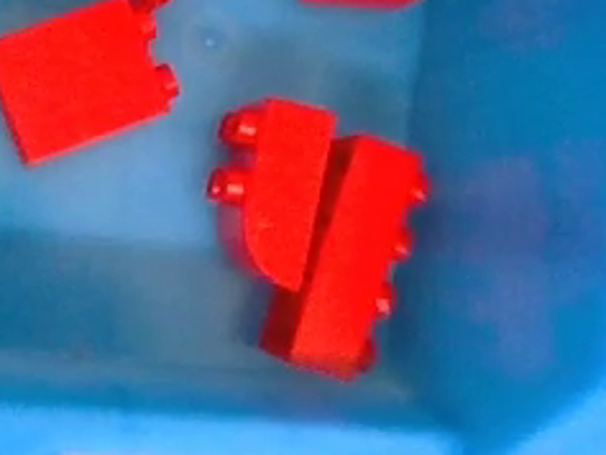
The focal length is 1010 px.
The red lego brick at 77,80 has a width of 4 cm.
